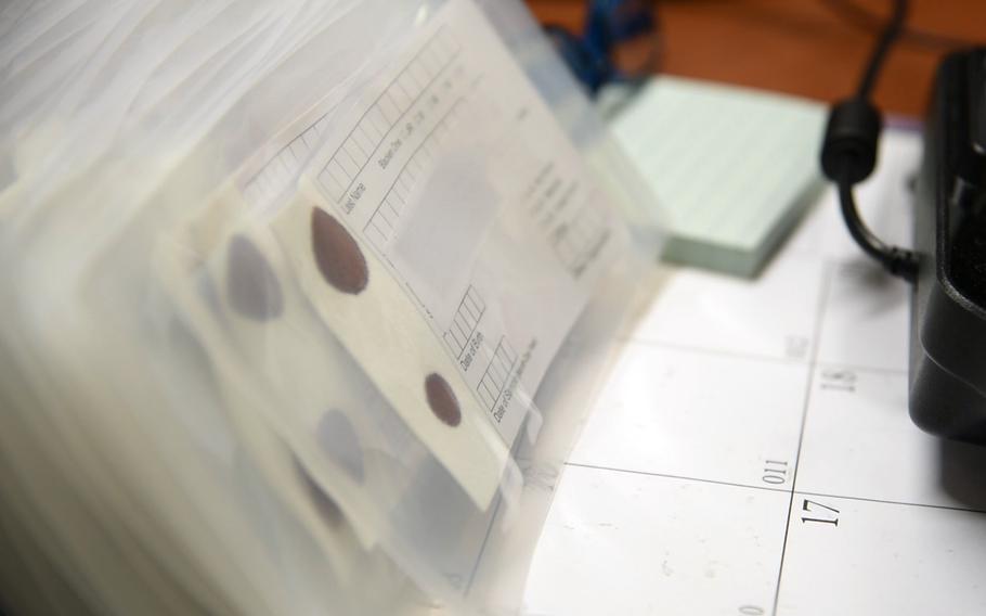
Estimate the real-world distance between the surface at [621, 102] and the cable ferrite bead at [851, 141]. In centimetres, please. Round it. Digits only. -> 12
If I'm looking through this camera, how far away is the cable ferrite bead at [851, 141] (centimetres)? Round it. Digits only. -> 50
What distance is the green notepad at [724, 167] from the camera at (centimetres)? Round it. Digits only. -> 55
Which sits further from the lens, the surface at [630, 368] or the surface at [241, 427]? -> surface at [630, 368]
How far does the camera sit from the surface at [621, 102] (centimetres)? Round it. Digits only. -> 60
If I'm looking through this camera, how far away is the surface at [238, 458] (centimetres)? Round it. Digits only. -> 36
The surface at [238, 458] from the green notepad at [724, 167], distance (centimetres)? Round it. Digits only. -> 25
